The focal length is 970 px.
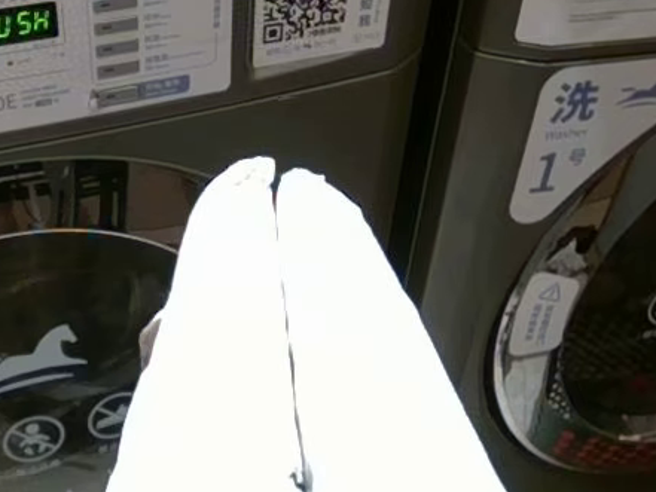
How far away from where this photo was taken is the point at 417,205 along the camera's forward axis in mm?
891

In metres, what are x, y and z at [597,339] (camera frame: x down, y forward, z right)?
(0.094, 1.016, 0.263)

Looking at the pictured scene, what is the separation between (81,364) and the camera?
0.79 metres

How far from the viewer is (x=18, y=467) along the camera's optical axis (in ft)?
2.71

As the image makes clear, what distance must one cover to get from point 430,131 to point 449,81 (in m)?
0.06

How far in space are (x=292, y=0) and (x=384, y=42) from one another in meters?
0.09

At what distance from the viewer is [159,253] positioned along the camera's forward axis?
74.4 centimetres

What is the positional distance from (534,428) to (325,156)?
0.47 metres

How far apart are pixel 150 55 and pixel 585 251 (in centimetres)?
47.3

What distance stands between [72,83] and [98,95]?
2.2cm

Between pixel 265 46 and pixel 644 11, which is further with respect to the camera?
pixel 644 11

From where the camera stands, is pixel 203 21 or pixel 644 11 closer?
pixel 203 21

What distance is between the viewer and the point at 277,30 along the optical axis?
2.162 ft

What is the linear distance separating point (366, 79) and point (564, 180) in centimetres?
21.5

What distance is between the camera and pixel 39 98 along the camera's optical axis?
0.60 meters

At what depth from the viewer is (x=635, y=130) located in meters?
0.83

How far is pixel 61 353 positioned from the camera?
0.77 m

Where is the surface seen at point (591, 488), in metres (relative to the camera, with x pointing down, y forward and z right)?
(0.289, 1.202, 0.306)

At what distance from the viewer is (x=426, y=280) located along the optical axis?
0.91 m

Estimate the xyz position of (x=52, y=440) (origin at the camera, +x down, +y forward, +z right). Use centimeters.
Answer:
(17.2, 82.5, -24.2)
